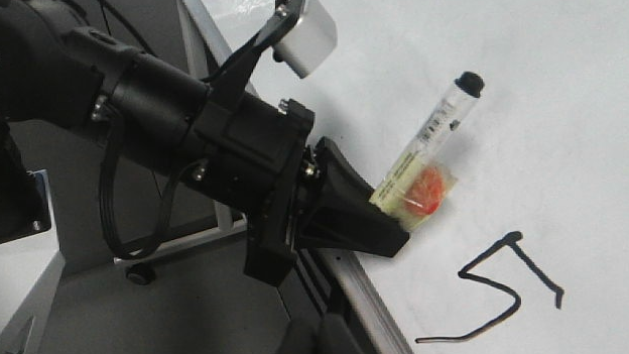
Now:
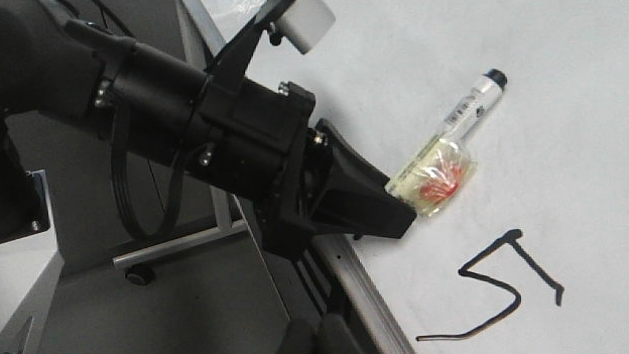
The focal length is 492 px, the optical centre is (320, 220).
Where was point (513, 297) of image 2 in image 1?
[513, 299]
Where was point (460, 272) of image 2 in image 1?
[459, 274]
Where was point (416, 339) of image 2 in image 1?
[416, 341]
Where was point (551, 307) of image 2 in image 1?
[551, 309]
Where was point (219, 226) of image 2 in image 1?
[219, 226]
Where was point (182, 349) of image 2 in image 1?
[183, 349]
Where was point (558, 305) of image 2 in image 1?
[558, 307]
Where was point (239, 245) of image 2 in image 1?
[239, 245]
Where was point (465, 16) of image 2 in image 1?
[465, 18]
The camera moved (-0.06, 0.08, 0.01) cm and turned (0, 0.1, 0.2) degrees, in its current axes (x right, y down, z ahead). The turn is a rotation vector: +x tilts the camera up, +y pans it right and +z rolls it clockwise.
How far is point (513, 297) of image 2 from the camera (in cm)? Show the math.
Same point in image 1: (513, 299)
Lens distortion: small
With the camera's turn undone = (513, 299) rotated by (0, -0.1, -0.2) degrees = (512, 298)
Disparity in x = 512 - 513 = -1 px, too small to triangulate
Depth by eye ≈ 26.5 cm
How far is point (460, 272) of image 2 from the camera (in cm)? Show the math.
Same point in image 1: (459, 274)
Lens distortion: small
With the camera's turn undone = (459, 274) rotated by (0, -0.1, -0.2) degrees = (458, 273)
Disparity in x = 458 - 460 = -2 px, too small to triangulate
Depth by eye ≈ 28.7 cm
